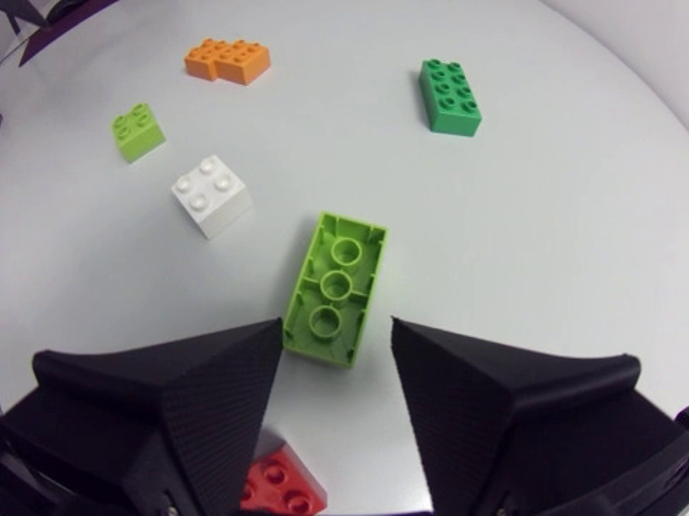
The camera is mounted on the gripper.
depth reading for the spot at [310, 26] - 255 mm.
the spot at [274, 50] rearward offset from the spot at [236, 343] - 144 mm.
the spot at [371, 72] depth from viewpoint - 225 mm.
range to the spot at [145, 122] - 171 mm.
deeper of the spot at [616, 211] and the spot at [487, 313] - The spot at [616, 211].
